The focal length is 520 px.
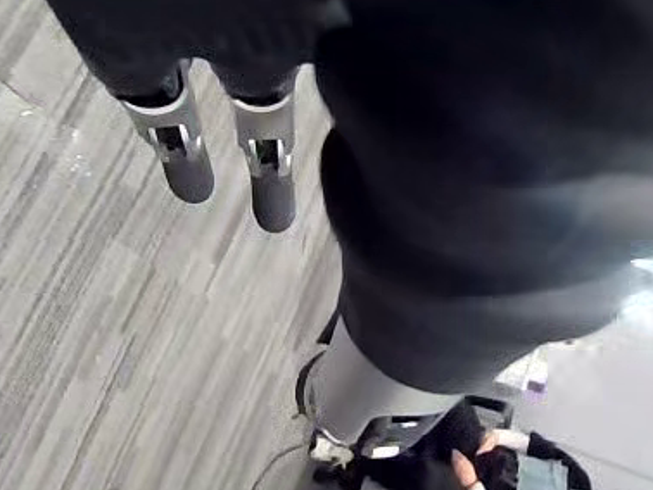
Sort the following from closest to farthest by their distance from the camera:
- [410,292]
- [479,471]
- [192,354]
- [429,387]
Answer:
[410,292] < [429,387] < [192,354] < [479,471]

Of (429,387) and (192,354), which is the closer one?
(429,387)

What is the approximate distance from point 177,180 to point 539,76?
13.1 centimetres

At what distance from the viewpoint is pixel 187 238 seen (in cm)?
107.7

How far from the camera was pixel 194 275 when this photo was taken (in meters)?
1.115

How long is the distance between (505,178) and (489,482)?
198.4cm

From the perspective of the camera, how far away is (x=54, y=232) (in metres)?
0.833

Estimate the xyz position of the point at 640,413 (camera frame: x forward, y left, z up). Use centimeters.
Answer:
(194.1, -121.4, -65.4)

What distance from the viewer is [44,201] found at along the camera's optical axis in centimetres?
80.9

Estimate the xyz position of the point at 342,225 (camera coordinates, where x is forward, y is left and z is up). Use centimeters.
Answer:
(7.6, -0.2, 0.3)

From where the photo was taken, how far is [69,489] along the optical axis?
0.963 meters

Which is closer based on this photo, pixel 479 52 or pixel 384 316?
pixel 479 52

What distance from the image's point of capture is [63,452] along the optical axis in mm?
931

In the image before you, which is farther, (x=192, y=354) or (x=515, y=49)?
(x=192, y=354)

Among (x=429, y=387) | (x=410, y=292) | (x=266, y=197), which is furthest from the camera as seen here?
(x=266, y=197)

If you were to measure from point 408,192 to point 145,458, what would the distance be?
1.222 metres

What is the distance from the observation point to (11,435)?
84.2 cm

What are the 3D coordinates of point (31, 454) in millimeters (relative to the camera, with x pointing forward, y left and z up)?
(881, 502, -360)

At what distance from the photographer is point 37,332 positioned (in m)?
0.842

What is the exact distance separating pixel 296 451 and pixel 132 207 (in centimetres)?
113.9

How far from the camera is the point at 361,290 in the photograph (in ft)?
0.266

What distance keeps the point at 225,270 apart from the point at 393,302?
114.6cm
